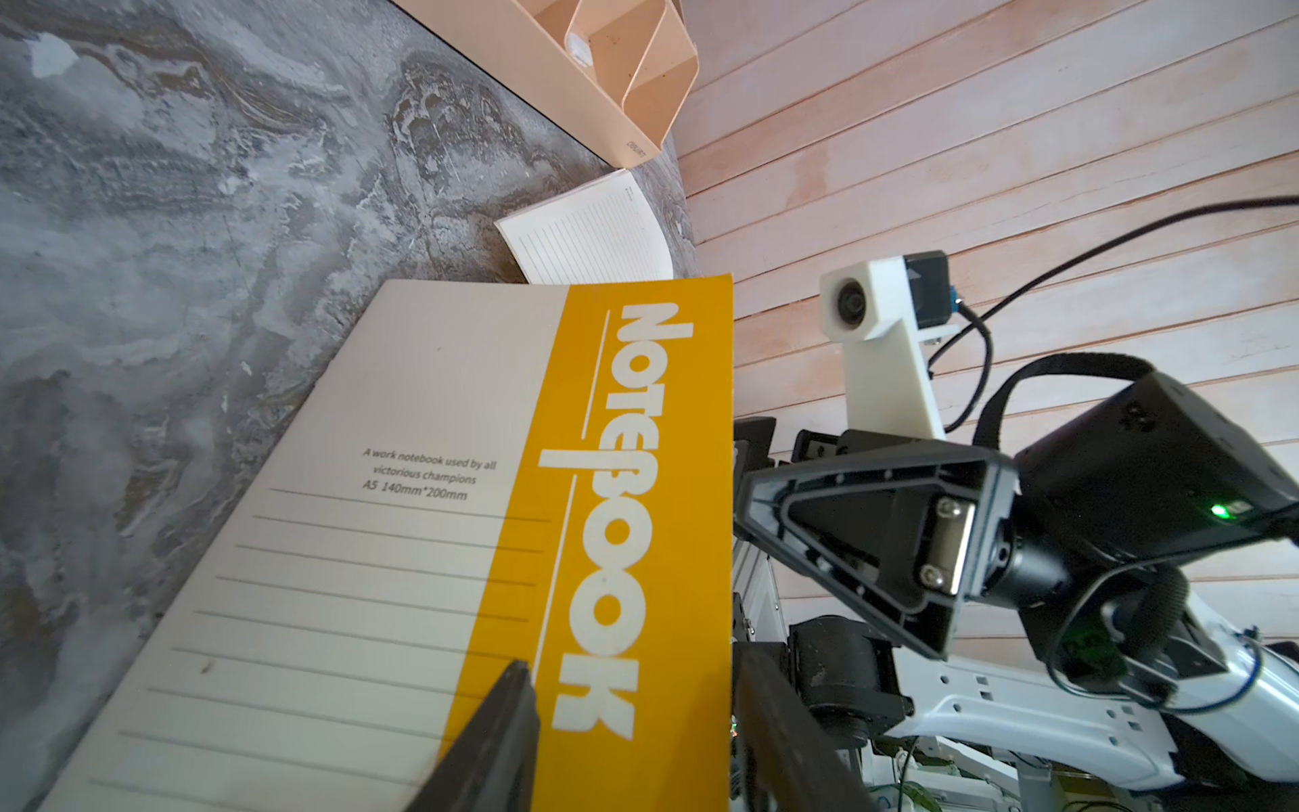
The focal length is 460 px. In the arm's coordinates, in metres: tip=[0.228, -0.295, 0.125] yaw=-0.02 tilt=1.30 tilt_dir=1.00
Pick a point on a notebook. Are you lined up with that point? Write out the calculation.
Notebook: pixel (484, 509)
Where the gripper would land if lowered straight down: (628, 672)
Error right in the picture ≈ -0.010 m
Error up in the picture ≈ 0.037 m
Picture right, in the arm's axes = (cos(yaw), sin(yaw)) = (cos(-0.02), sin(-0.02)) = (1.000, -0.020)
Picture up, in the arm's axes = (-sin(yaw), cos(yaw)) = (0.020, 1.000)
Move = error right * picture right + error up * picture up = -0.010 * (1.000, -0.020) + 0.037 * (0.020, 1.000) = (-0.009, 0.037) m
New position = tip + move = (0.228, -0.295) + (-0.009, 0.037) = (0.219, -0.258) m
Distance to move = sqrt((-0.009)^2 + 0.037^2) = 0.038 m
Lined up (within 0.02 m)? 0.038 >= 0.02, so no
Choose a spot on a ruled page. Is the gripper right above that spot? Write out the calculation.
Ruled page: pixel (281, 700)
Where the gripper would land if lowered straight down: (628, 672)
Error right in the picture ≈ -0.030 m
Error up in the picture ≈ -0.005 m
Picture right, in the arm's axes = (cos(yaw), sin(yaw)) = (cos(-0.02), sin(-0.02)) = (1.000, -0.020)
Picture up, in the arm's axes = (-sin(yaw), cos(yaw)) = (0.020, 1.000)
Move = error right * picture right + error up * picture up = -0.030 * (1.000, -0.020) + (-0.005) * (0.020, 1.000) = (-0.030, -0.004) m
New position = tip + move = (0.228, -0.295) + (-0.030, -0.004) = (0.198, -0.299) m
Distance to move = sqrt((-0.030)^2 + (-0.004)^2) = 0.030 m
Lined up (within 0.02 m)? 0.030 >= 0.02, so no
